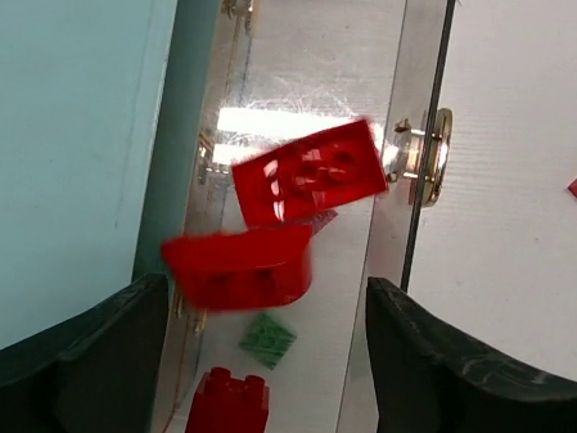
Question: In a camera coordinate system whose z axis points into the scene, would the red curved lego near (321,171) sit at a higher z than the green lego near (267,341)?
[A] no
[B] yes
Answer: A

Question: If the photo is cropped starting at the upper edge, would the red curved lego near (321,171) be removed before the green lego near (267,341)?
[A] no
[B] yes
Answer: B

